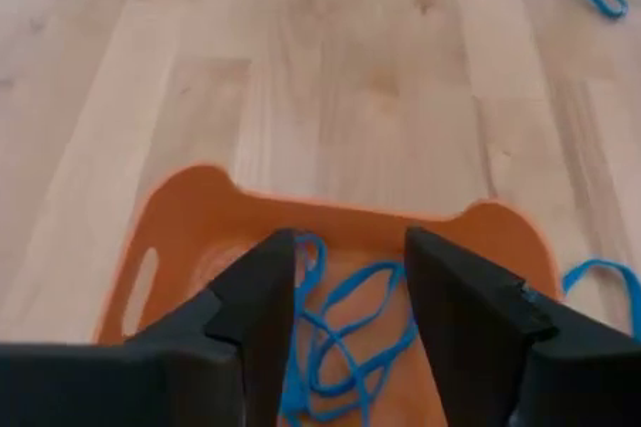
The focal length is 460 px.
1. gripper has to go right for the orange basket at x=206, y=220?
Nope
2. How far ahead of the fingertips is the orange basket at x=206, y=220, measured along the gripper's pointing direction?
I'd say 3.6 inches.
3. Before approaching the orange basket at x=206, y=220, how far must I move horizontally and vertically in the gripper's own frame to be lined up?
The gripper should go 2.2 inches left and 1.3 inches down.
